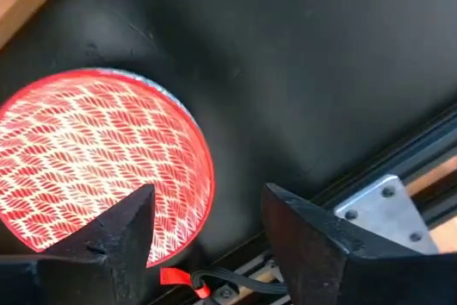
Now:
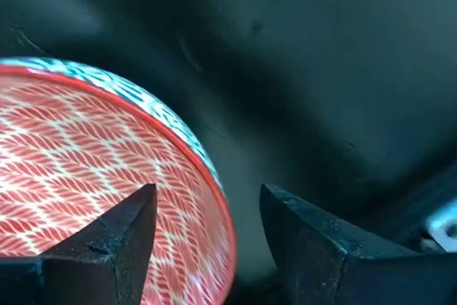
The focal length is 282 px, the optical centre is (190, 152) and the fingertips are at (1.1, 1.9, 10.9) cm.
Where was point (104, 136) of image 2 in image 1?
[134, 123]
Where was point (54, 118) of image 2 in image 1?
[104, 106]
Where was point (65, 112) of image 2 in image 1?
[113, 103]
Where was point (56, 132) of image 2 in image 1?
[103, 116]
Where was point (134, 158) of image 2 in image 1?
[151, 141]
